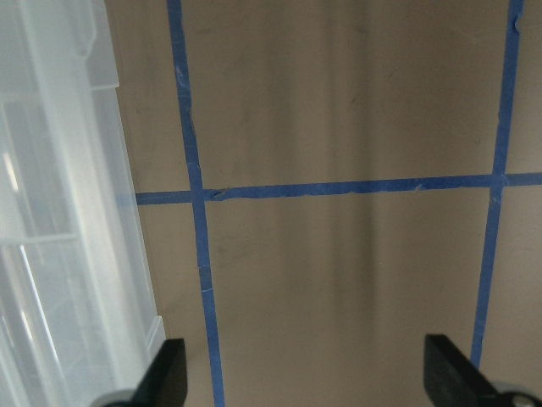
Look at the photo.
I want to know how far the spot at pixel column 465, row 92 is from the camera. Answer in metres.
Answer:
around 0.289 metres
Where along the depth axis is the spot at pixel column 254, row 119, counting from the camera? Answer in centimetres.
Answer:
around 29.5 centimetres
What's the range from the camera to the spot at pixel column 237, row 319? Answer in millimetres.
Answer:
around 346 millimetres
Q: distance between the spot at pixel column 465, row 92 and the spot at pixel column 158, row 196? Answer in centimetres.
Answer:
around 24.5 centimetres
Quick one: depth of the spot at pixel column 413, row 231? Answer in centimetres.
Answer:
around 32.2 centimetres
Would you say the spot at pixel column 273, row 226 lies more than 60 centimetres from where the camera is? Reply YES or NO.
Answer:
NO
